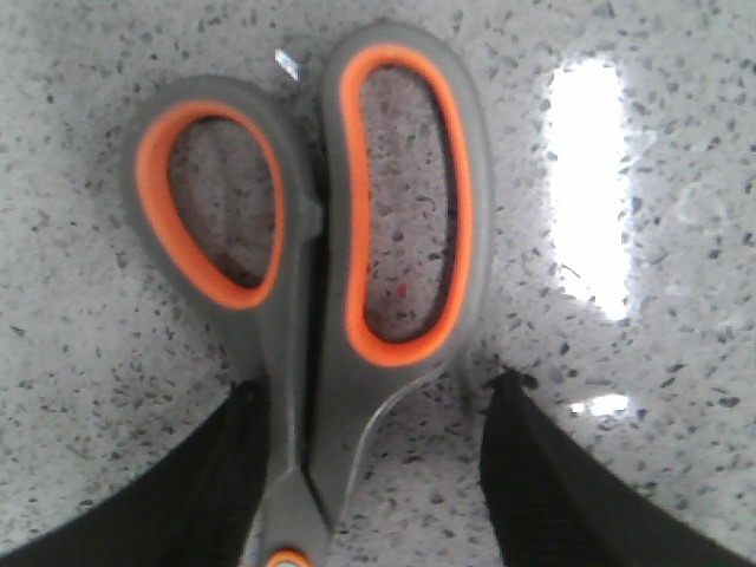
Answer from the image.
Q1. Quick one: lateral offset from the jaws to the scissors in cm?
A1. It comes to 1.1 centimetres left.

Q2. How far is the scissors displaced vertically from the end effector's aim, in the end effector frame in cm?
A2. Shift 0.5 centimetres up to line up.

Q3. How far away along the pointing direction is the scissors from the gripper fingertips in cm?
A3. 0.9 centimetres ahead.

